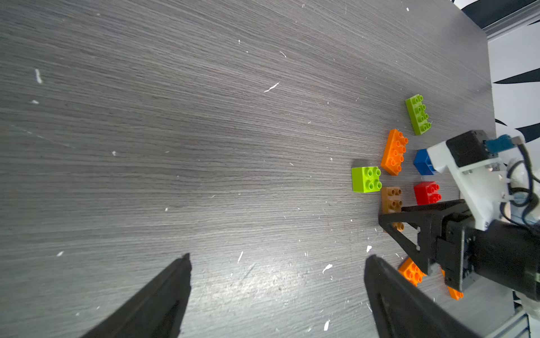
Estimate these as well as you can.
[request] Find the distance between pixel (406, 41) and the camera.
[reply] Roughly 362 millimetres.
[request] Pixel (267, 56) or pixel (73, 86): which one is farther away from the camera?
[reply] Pixel (267, 56).
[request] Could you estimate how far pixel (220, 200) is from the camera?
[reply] Roughly 185 millimetres.
